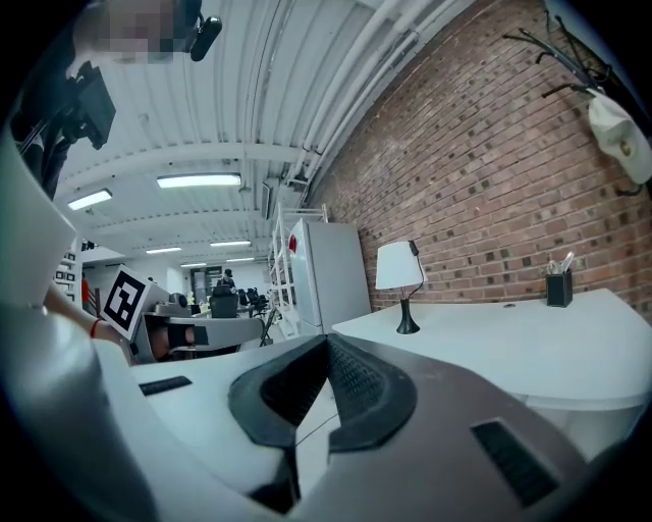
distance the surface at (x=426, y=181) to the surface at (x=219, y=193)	330.1 centimeters
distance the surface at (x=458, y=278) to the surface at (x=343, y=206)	136.2 centimeters
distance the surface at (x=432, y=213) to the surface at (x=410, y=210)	17.4 centimeters
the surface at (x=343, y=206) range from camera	172.4 centimeters
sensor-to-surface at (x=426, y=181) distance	82.7 centimeters
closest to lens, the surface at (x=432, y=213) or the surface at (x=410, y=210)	the surface at (x=432, y=213)
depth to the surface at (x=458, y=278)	71.0 centimeters
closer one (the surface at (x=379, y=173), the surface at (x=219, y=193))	the surface at (x=379, y=173)
